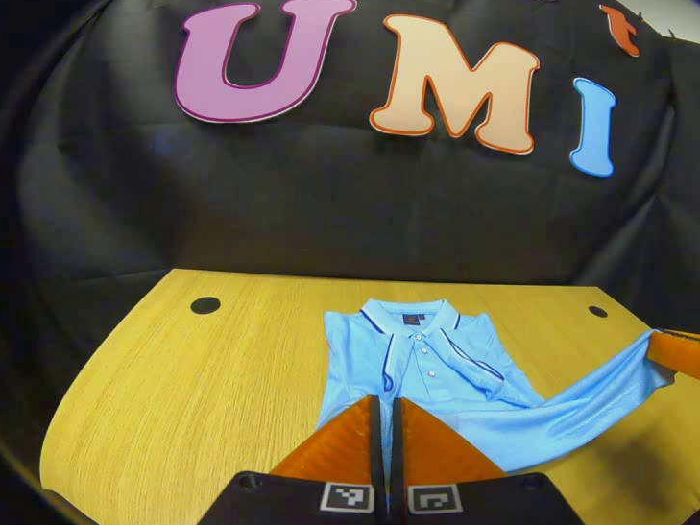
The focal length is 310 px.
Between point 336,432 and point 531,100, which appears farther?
point 531,100

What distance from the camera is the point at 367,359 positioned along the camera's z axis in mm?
379

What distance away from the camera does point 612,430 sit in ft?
0.722

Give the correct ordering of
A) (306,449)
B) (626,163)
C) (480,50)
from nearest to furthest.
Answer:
(306,449)
(480,50)
(626,163)

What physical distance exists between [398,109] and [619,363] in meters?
0.491

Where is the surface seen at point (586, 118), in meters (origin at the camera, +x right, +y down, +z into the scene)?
(0.475, -0.357, 0.431)

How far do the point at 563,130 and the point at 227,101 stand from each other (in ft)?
2.012

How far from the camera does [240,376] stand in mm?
343

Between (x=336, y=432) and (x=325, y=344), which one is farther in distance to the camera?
(x=325, y=344)

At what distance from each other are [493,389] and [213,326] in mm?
409

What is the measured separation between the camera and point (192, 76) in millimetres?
376

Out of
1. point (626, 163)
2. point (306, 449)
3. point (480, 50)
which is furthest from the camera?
point (626, 163)

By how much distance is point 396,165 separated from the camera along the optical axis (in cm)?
49.3

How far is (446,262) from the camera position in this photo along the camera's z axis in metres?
0.596

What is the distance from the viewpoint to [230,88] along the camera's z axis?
401mm

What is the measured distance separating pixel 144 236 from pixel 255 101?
1.217 ft

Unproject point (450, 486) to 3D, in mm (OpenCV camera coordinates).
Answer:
(26, 72, 61)

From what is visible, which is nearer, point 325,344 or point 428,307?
point 325,344

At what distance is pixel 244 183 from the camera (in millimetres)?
497

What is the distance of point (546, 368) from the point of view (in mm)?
357

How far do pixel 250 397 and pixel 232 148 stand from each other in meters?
0.427

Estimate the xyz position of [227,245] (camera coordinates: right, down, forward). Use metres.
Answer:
(-0.240, -0.039, 0.564)

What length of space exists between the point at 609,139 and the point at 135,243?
3.469ft
